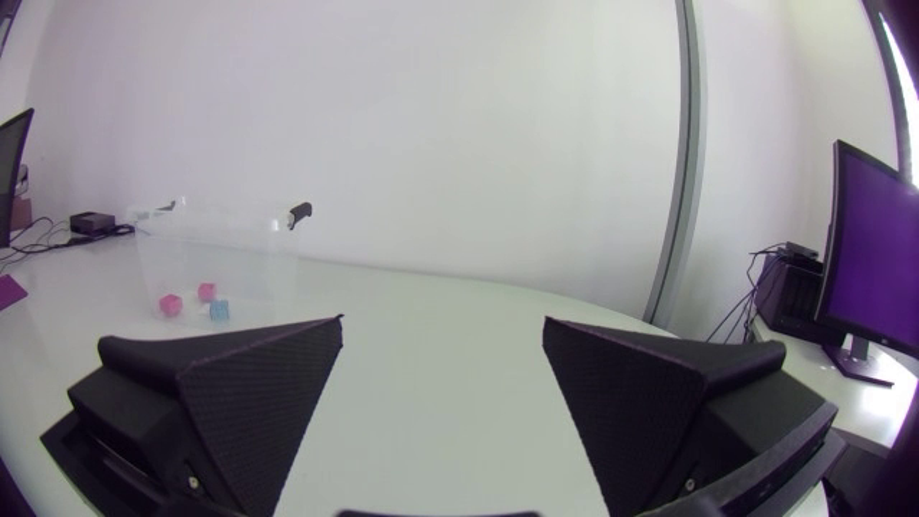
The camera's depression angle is 15°.
